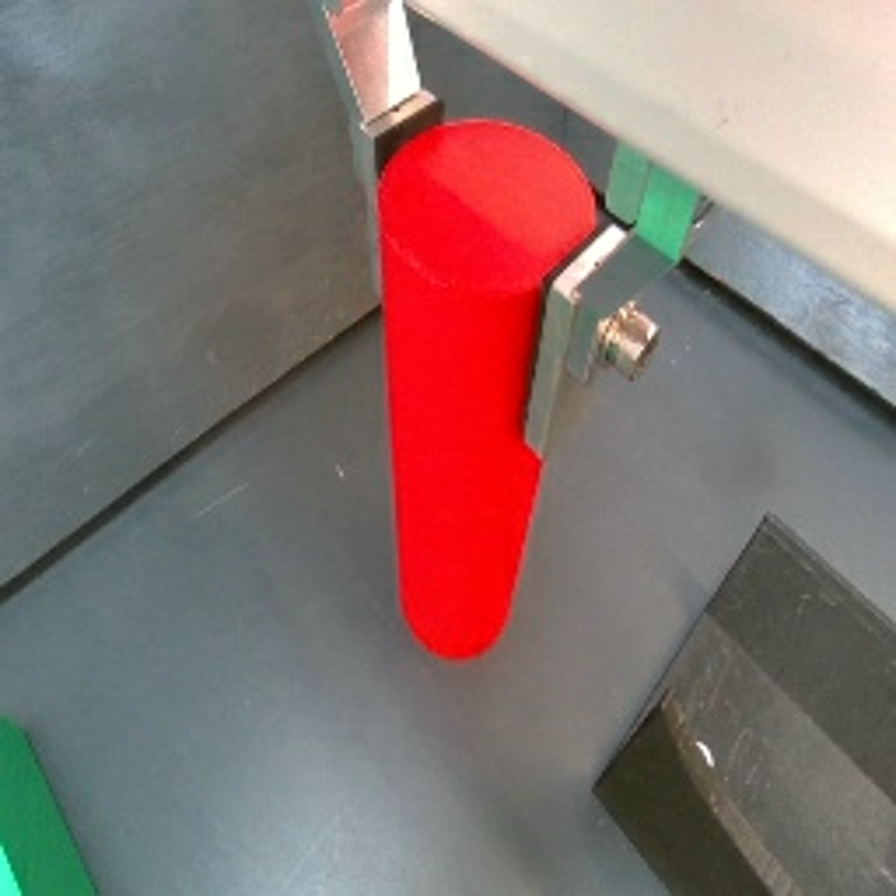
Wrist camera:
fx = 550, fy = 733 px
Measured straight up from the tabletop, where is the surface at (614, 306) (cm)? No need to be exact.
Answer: About 16 cm.
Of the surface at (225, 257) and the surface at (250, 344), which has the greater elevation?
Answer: The surface at (225, 257).
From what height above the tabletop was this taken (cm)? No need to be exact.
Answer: About 22 cm.
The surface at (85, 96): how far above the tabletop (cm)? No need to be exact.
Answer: About 10 cm.
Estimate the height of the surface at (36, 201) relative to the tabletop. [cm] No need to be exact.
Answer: About 8 cm.
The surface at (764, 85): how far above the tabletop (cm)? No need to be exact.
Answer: About 19 cm.
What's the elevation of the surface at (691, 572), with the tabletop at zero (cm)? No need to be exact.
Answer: About 0 cm.
